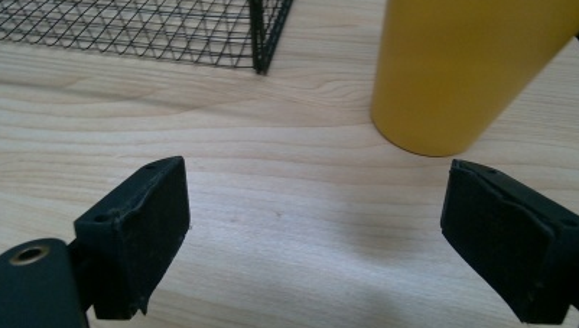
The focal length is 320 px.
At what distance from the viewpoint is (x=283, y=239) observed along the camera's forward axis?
135mm

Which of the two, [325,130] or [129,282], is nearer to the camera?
[129,282]

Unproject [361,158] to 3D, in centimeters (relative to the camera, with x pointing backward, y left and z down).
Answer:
(-16.1, -3.7, -0.3)

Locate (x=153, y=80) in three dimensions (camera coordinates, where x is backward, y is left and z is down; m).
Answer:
(-0.196, 0.085, -0.053)

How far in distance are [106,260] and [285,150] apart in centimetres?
11.0

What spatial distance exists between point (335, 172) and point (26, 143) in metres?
0.163

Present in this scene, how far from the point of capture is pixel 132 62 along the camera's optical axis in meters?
0.207

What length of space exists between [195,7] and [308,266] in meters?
0.219

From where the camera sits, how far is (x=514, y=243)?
0.220 ft

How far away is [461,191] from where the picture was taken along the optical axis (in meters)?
0.082

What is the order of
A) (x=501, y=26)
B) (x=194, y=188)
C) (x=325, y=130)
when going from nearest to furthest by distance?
(x=501, y=26)
(x=194, y=188)
(x=325, y=130)

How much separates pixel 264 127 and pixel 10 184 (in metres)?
0.127

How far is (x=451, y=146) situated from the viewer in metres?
0.155

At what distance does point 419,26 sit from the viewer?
0.114 m

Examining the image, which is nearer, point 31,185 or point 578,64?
point 31,185

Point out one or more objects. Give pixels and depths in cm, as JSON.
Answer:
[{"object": "yellow cup", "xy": [468, 61], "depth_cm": 11.3}]

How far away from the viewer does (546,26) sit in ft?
0.325

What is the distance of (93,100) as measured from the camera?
0.185 meters
